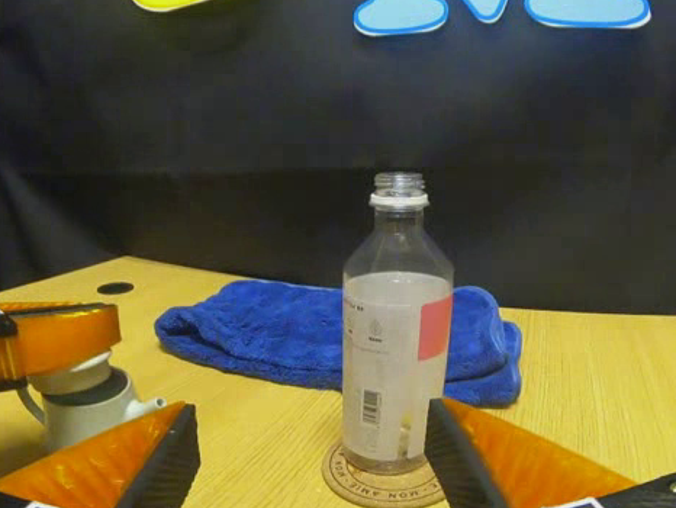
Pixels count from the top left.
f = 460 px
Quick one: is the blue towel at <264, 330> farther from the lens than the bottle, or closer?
Farther
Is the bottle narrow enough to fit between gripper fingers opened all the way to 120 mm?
Yes
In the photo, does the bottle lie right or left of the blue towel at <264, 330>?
Right
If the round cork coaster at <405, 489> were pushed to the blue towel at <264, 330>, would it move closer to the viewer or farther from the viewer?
Farther
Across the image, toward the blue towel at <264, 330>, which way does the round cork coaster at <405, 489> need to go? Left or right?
Left
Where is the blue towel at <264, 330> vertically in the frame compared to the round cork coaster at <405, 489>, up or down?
Up
